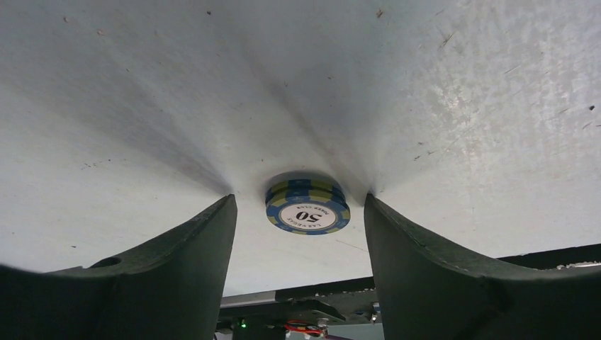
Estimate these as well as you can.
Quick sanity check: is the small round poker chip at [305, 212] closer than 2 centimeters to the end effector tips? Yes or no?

Yes

